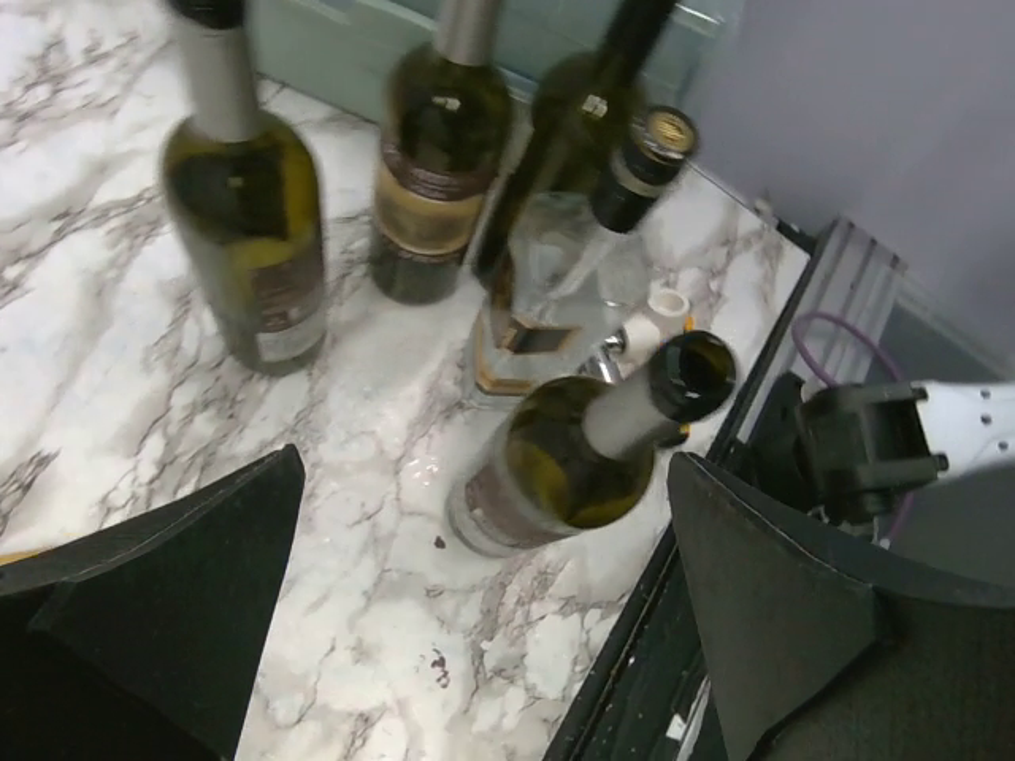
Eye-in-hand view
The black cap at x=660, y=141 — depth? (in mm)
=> It's 243 mm away.
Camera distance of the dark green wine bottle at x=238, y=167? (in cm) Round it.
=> It's about 27 cm away.
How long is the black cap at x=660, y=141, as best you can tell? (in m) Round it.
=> I make the black cap at x=660, y=141 about 0.06 m.
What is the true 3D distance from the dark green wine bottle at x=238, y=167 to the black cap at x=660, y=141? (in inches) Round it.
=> I'd say 7 in.
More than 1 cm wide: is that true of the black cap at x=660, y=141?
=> Yep.
